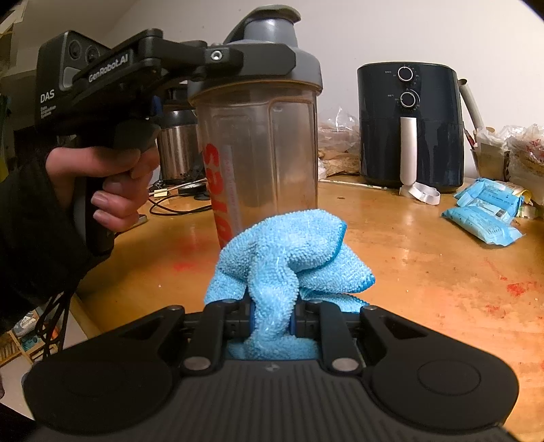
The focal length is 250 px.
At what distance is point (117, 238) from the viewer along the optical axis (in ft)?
1.167

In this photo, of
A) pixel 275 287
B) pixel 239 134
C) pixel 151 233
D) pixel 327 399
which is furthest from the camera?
pixel 151 233

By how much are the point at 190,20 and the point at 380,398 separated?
1.760 meters

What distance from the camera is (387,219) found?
34.1cm

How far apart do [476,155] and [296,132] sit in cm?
65.6

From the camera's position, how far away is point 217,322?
3.05 inches

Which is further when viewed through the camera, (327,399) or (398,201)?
(398,201)

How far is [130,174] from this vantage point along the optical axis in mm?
162

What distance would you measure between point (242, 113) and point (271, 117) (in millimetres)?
17

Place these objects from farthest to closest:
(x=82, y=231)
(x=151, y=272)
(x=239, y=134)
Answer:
(x=151, y=272), (x=82, y=231), (x=239, y=134)

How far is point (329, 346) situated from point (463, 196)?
46.5 cm

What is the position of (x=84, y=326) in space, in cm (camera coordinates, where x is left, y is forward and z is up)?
(15.9, 16.1, -8.3)

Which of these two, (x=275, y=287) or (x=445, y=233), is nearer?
(x=275, y=287)

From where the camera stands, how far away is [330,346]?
2.54 inches

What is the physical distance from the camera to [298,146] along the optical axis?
14.7 cm

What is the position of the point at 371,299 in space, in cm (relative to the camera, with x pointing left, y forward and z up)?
(-7.9, 18.0, -5.5)

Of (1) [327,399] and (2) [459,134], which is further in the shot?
(2) [459,134]

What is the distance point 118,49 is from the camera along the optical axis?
7.5 centimetres

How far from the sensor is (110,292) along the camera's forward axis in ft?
0.691

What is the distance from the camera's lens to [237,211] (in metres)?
0.158

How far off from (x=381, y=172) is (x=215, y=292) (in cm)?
49.6

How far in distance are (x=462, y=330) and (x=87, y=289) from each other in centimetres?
34.4

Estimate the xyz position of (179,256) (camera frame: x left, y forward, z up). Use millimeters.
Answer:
(105, 280, -31)
